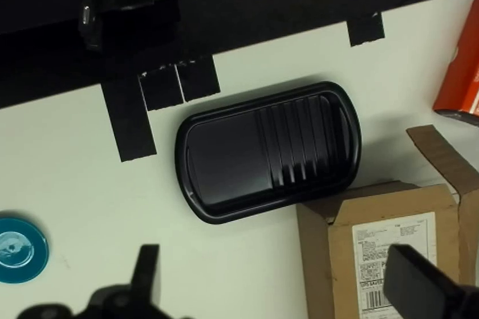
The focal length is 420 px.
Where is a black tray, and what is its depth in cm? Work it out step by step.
Position in the image: (267, 151)
Opposite edges: (177, 176), (360, 130)
Size in pixels = √((360 − 177)² + (176 − 130)²) = 189 px
Real size ≈ 25.9 cm
Distance = focal length × real size ÷ size in pixels = 420 × 25.9 ÷ 189 = 57.6 cm
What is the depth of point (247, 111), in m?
0.558
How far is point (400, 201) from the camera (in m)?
0.508
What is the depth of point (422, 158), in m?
0.622
